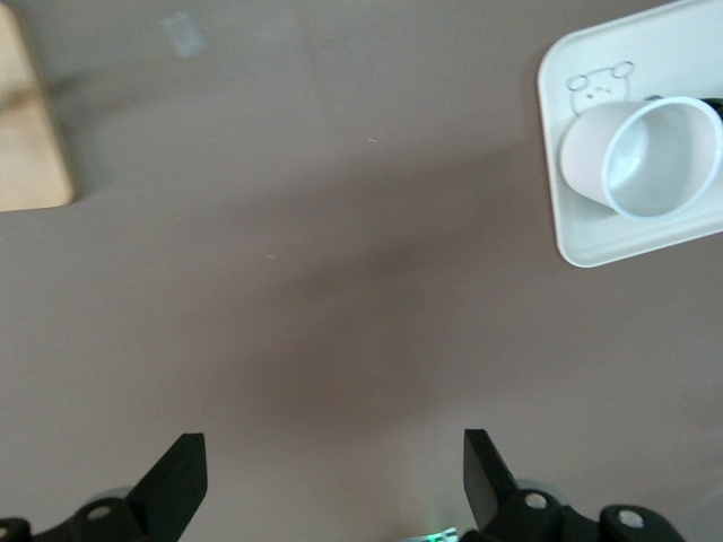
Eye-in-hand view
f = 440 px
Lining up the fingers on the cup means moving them 28 cm to the right and 15 cm up.
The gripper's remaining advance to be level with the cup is 27 cm.
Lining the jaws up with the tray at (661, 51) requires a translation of 27 cm to the right and 24 cm up.
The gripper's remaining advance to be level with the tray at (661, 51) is 24 cm.
